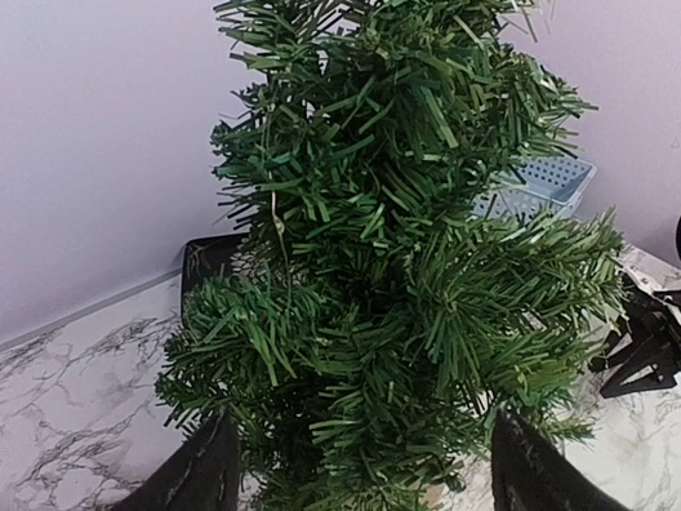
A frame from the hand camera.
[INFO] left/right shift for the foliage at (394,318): Right 1.1 cm.
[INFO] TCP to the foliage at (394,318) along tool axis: 6.4 cm.
